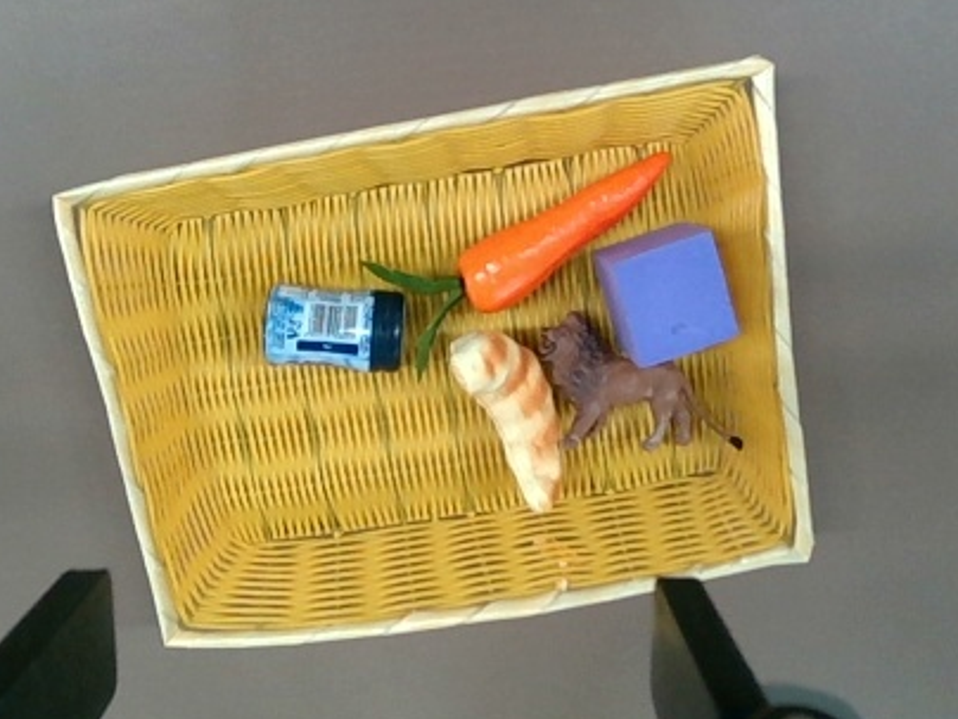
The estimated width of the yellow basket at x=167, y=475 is 382 millimetres.
